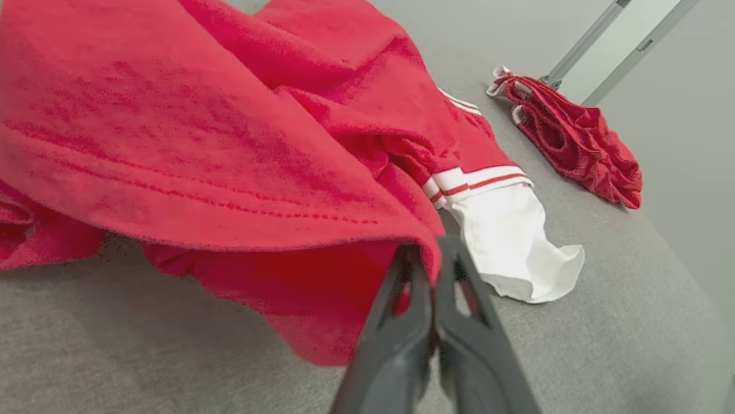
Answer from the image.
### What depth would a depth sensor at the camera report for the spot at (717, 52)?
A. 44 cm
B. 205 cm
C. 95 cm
C. 95 cm

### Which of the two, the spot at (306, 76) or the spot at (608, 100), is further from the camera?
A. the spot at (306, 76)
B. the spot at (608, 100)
B. the spot at (608, 100)

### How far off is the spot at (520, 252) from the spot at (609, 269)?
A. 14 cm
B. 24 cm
A. 14 cm

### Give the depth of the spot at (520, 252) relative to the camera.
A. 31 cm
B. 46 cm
A. 31 cm

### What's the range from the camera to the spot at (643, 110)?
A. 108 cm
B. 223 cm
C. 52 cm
A. 108 cm

